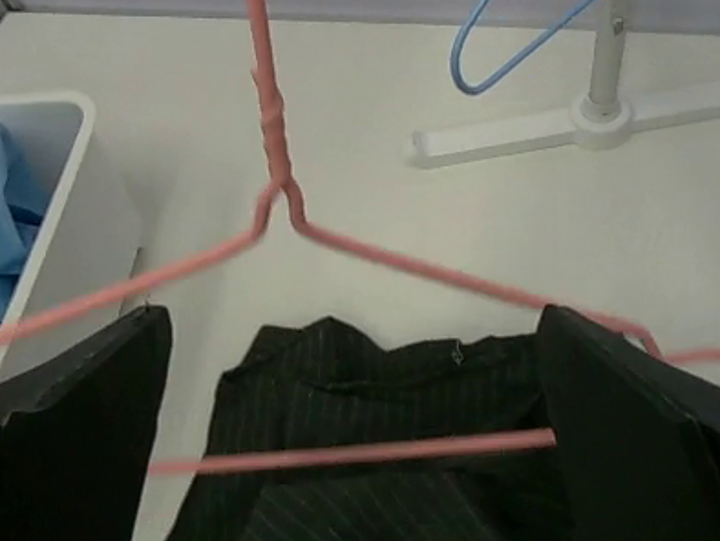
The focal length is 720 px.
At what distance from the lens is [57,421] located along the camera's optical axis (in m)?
0.10

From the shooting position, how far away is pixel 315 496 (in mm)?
472

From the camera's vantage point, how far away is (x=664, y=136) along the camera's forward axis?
0.66 metres

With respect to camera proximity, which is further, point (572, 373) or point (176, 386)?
point (176, 386)

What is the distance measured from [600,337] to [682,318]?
19.52 inches

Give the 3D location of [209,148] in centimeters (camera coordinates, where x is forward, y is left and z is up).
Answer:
(76.6, 16.2, 13.2)

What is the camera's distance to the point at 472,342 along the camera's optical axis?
582 mm

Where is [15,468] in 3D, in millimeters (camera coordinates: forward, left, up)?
(86, 41, -24)

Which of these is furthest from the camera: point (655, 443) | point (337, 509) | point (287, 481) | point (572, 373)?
point (287, 481)

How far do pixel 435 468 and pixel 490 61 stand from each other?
463 millimetres

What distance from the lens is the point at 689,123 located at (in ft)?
2.17

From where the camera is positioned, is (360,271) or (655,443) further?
(360,271)

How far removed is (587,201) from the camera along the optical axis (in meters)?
0.64

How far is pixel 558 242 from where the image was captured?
2.049 ft

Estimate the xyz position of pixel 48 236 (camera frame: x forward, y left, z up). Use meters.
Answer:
(0.518, 0.227, 0.025)

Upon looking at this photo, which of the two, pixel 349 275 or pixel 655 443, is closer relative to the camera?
pixel 655 443

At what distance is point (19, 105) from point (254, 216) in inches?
9.05

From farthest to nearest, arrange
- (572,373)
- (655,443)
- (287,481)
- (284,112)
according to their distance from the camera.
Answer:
(284,112)
(287,481)
(572,373)
(655,443)

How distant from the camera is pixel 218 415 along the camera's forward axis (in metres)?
0.58

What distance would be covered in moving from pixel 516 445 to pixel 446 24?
0.51 metres

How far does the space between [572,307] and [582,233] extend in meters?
0.07

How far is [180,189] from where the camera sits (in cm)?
74.4

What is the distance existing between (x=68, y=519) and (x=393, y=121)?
666mm
